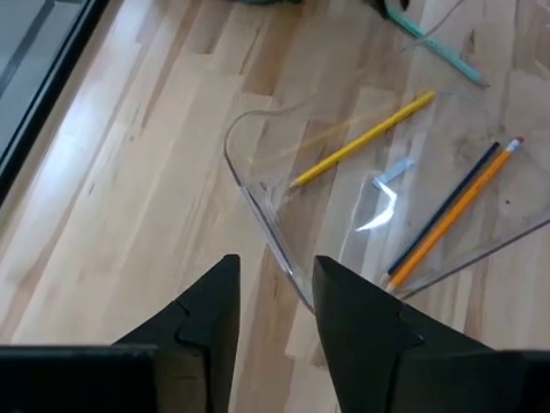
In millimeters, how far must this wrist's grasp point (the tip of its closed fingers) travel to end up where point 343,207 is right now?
257

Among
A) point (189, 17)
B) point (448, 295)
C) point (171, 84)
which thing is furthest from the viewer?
point (189, 17)

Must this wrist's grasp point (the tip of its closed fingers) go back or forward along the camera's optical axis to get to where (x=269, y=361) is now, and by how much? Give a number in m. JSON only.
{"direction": "forward", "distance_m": 0.210}

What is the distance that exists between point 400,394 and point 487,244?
0.312m

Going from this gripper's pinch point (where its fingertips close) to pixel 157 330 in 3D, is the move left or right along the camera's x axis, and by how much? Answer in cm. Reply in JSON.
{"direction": "left", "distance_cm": 2.3}

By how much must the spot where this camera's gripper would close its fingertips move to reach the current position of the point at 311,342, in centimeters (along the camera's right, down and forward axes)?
(2.8, 9.7, 21.1)

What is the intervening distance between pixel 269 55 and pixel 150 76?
148 mm

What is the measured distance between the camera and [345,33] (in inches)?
16.84

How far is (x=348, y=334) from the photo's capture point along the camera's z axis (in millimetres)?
83

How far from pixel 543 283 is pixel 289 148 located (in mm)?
249

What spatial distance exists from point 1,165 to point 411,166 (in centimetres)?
45.9

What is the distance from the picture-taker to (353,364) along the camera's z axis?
0.257 feet

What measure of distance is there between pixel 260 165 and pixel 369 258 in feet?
0.463

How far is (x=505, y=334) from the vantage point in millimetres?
305

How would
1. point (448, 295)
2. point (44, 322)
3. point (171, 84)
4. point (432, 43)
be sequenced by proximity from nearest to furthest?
point (448, 295) → point (44, 322) → point (432, 43) → point (171, 84)

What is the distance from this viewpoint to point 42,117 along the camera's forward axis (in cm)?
44.4

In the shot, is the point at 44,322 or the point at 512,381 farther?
the point at 44,322

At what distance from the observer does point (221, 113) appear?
41.4 cm

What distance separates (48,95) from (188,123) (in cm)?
19.6

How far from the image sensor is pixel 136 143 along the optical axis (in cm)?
41.6

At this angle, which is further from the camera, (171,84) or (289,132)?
(171,84)

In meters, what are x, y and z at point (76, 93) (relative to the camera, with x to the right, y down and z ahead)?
(-0.253, -0.144, 0.453)

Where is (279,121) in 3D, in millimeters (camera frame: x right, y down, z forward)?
(3, -92, 401)

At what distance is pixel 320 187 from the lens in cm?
36.8

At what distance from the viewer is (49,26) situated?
1.844m

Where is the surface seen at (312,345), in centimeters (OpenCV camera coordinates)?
(3.1, 12.0, 32.0)
